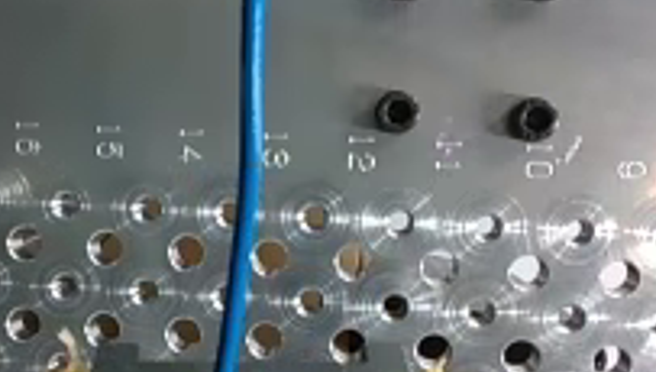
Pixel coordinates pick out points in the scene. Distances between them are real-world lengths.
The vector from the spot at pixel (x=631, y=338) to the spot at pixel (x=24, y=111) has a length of 6.0 in.
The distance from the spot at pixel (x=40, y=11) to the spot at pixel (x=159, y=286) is 2.8 in.
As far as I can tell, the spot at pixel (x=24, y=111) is 9.0 in from the camera.
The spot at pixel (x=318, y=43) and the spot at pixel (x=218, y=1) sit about 1.0 in from each other.
